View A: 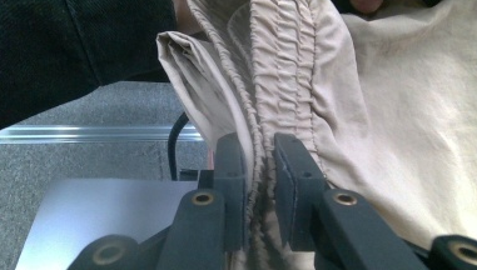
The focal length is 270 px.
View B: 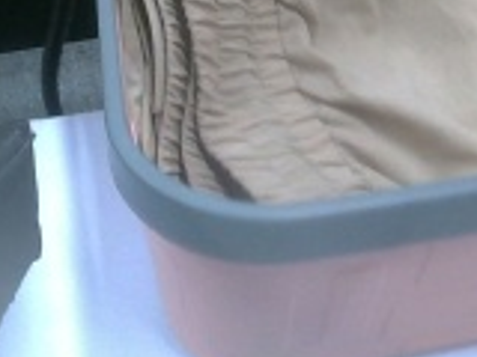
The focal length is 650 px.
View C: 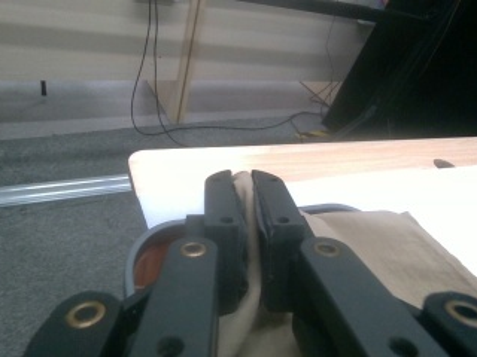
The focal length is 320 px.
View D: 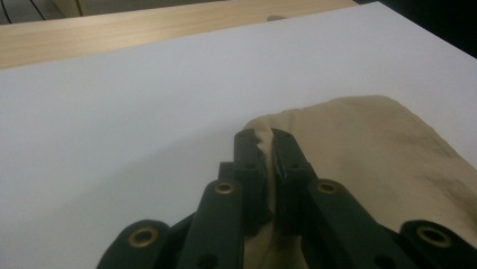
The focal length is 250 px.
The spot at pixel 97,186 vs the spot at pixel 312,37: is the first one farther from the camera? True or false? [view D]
false
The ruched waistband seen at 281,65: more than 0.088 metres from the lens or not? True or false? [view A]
true
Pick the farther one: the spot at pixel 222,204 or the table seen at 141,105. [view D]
The table seen at 141,105, by depth.
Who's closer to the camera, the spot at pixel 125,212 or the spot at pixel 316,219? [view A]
The spot at pixel 316,219, I think.
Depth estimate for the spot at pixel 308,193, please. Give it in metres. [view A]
It's about 0.076 metres away.
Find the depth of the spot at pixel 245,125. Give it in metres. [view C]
Approximately 1.753 metres.
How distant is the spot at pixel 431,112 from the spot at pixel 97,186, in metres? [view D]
approx 0.340 metres
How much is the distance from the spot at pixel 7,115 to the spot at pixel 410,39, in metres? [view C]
Around 1.714 metres, point to point.
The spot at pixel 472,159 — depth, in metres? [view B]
Looks like 0.229 metres.
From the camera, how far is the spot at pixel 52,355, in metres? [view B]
The depth is 0.206 metres.
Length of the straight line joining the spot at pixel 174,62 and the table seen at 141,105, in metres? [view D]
Roughly 0.065 metres.
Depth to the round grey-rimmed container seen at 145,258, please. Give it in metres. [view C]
Roughly 0.183 metres from the viewpoint.
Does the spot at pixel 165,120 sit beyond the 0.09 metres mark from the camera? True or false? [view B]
true
